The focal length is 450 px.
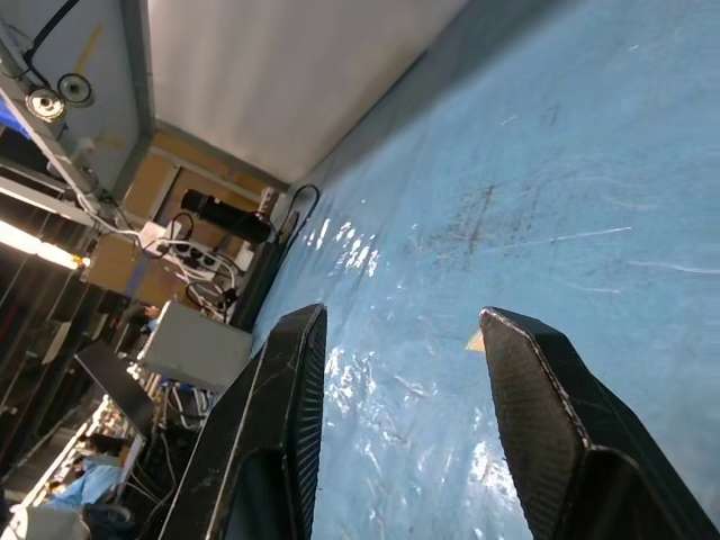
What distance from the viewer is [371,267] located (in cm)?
48.2

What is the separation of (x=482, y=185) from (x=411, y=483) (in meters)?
0.222

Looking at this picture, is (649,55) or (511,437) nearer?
(511,437)

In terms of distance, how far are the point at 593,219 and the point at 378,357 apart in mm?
201

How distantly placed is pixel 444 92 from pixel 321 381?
0.507 meters

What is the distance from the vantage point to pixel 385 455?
29.8 centimetres

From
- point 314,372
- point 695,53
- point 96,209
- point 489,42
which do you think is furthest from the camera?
point 96,209

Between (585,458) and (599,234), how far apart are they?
0.188m

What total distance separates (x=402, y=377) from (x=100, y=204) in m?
0.860

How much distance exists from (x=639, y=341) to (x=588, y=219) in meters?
0.078

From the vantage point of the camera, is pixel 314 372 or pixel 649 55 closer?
pixel 314 372

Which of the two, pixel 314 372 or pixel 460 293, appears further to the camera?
pixel 460 293

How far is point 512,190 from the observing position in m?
0.306

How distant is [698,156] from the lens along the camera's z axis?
19.1 cm

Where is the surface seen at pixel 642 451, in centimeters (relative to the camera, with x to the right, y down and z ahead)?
(4.0, 2.5, 6.1)

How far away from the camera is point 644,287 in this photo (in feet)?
0.610

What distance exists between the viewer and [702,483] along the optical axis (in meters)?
0.138

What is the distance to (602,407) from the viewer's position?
67mm

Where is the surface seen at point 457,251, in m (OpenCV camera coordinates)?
(0.078, -0.015, 0.337)

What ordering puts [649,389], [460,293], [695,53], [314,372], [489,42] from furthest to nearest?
[489,42], [460,293], [695,53], [649,389], [314,372]

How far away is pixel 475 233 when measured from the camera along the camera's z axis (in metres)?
0.325

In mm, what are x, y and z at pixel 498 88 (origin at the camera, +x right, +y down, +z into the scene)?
(131, -166, 399)

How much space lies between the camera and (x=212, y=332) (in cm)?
81.9
